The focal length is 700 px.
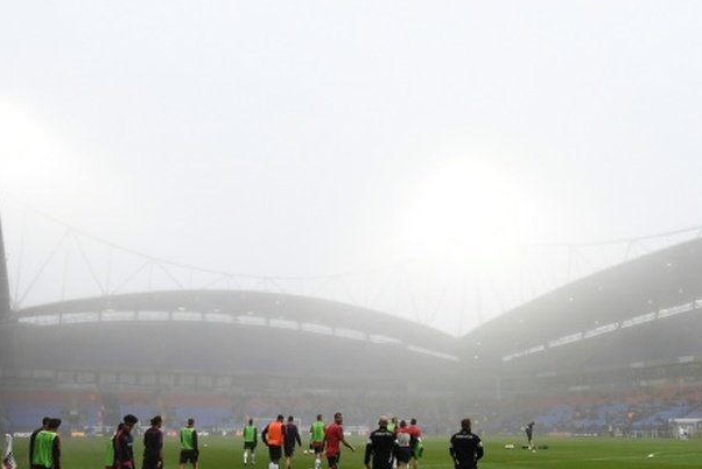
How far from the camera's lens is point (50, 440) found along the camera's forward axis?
588 inches

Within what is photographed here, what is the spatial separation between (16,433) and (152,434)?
76.4 m

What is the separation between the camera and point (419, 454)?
79.4ft

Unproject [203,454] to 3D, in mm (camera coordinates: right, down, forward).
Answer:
(-7687, 11682, 37592)

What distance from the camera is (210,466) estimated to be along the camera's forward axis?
28263 mm

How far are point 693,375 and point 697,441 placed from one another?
33.7m

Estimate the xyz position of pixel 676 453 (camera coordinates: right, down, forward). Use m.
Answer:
(15.54, 10.43, 31.23)

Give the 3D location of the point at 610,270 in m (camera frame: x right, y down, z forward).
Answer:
(27.04, 3.69, 69.65)

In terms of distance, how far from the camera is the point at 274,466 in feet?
68.0

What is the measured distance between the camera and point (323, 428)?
67.6 feet

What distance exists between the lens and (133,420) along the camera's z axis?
14.5 meters

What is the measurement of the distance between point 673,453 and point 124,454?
26.8 m

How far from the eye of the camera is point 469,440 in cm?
1274

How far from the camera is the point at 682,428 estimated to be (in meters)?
54.8

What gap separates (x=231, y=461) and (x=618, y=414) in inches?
2217

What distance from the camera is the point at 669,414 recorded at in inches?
2677
